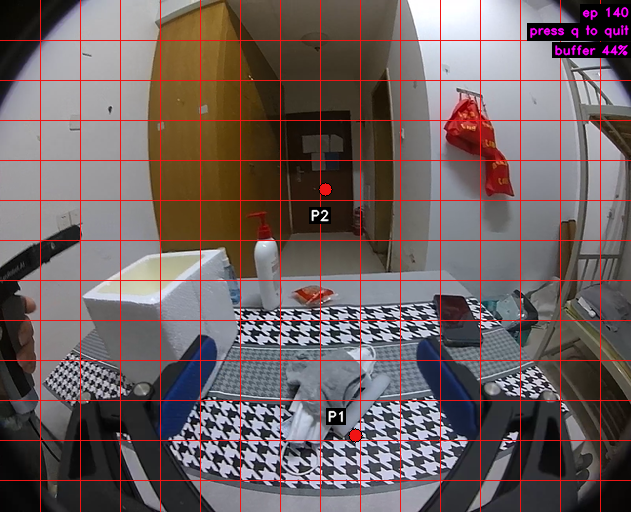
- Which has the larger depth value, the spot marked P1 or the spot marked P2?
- The spot marked P2
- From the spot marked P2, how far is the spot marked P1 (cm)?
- Approx. 387.1 cm
